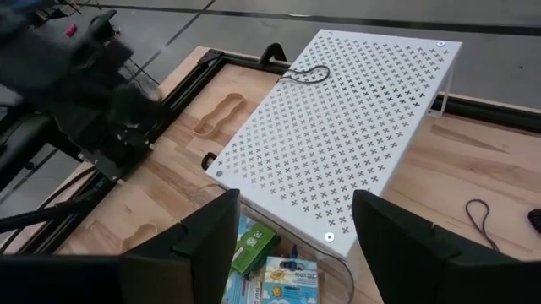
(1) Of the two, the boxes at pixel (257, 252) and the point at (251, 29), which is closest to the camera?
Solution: The boxes at pixel (257, 252)
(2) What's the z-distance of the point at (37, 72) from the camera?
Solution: Around 30.4 cm
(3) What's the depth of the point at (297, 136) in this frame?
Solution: Around 36.6 cm
